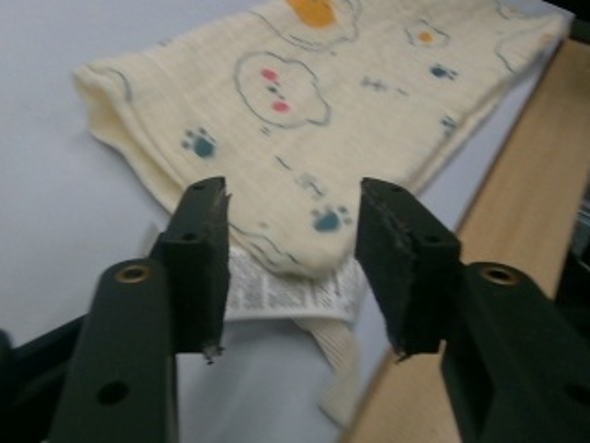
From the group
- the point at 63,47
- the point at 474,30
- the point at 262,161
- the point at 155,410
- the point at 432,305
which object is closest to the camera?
the point at 155,410

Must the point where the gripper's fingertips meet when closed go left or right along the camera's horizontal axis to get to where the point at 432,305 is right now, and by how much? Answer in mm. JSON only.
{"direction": "right", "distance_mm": 24}

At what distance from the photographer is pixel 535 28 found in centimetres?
31.2

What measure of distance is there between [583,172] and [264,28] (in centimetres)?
20.1

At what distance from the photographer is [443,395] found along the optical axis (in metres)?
0.135

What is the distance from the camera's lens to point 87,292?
13.1 cm

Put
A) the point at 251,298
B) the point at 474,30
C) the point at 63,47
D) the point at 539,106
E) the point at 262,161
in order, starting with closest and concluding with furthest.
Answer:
1. the point at 251,298
2. the point at 262,161
3. the point at 63,47
4. the point at 539,106
5. the point at 474,30

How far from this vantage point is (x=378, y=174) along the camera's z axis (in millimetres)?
191

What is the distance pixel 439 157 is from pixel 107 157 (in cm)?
16.1

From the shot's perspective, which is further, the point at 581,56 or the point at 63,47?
the point at 581,56

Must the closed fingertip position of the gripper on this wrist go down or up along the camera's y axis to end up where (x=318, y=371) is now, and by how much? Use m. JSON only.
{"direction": "down", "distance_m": 0.047}

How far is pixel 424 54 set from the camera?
0.271 m

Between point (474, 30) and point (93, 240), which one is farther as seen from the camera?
point (474, 30)

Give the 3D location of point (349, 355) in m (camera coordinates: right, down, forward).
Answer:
(0.018, 0.045, 0.135)

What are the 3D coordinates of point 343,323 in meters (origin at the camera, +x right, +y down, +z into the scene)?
(0.017, 0.036, 0.142)

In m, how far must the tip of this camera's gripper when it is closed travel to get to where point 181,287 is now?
0.045

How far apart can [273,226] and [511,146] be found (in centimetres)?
15.9

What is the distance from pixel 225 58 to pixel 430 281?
0.185m

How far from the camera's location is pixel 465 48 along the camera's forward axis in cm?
28.5

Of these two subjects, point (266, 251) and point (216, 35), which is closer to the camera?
point (266, 251)

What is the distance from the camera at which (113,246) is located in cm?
14.4

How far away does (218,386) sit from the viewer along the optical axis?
12.1 centimetres

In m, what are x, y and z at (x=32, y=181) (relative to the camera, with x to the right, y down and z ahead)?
(-0.107, -0.016, 0.155)

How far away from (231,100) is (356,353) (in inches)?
5.32

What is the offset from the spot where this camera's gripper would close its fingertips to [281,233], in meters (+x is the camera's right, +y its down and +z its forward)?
(-0.007, 0.002, 0.038)

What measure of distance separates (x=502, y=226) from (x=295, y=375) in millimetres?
123

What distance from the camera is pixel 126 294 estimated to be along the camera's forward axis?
66mm
